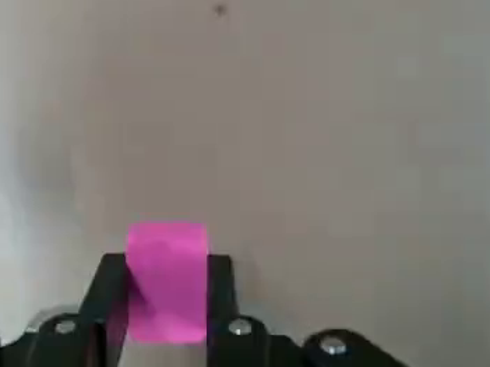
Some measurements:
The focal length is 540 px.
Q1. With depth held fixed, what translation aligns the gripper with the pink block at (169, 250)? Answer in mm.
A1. Right by 1 mm / up by 13 mm.

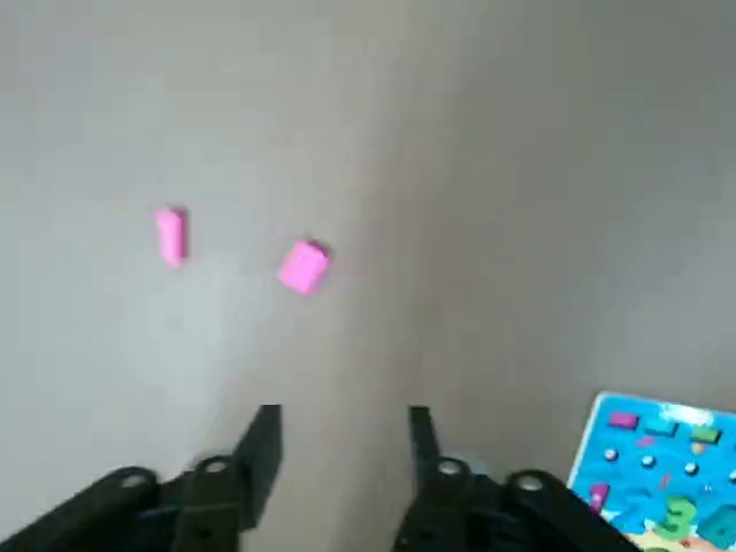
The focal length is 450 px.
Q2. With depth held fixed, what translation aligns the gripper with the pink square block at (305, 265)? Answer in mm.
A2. Left by 42 mm / up by 41 mm.

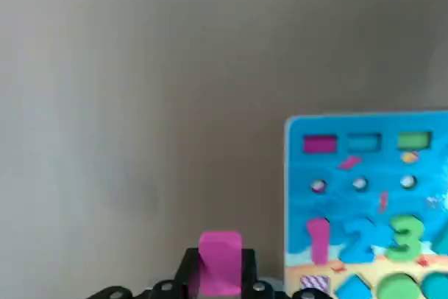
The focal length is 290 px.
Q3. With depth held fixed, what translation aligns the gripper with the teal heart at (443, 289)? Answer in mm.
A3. Right by 183 mm / down by 60 mm.

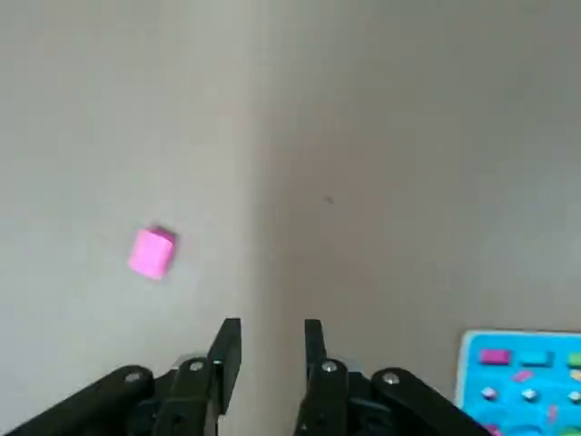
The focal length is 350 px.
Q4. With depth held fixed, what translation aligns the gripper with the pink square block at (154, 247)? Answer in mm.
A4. Left by 98 mm / up by 18 mm.

